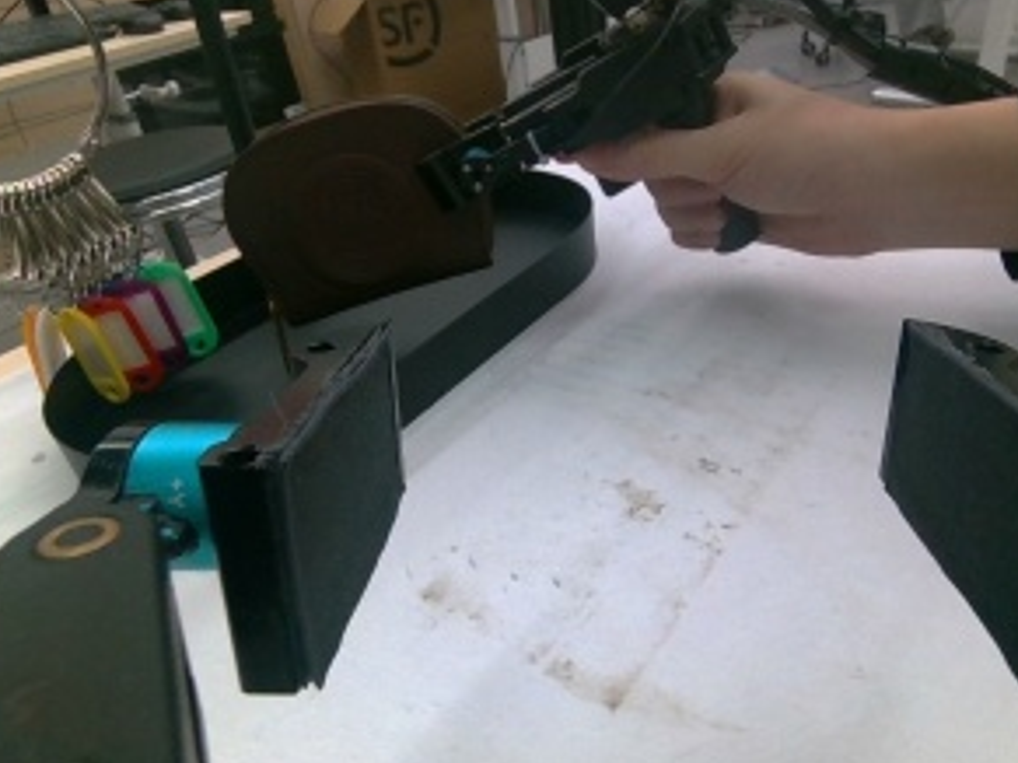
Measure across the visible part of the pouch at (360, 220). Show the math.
Actual size ≈ 8.3 cm
Edge pixels: (327, 111), (384, 295)
Apparent size = √((384 − 327)² + (295 − 111)²) = 193 px
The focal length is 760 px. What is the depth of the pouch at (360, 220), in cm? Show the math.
Depth = focal length × actual size ÷ apparent size = 760 × 8.3 ÷ 193 = 32.7 cm
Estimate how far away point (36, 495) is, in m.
0.305
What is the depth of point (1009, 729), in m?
0.190
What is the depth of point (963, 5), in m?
3.332
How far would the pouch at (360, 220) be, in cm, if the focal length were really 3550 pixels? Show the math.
Depth = focal length × actual size ÷ apparent size = 3550 × 8.3 ÷ 193 = 152.7 cm
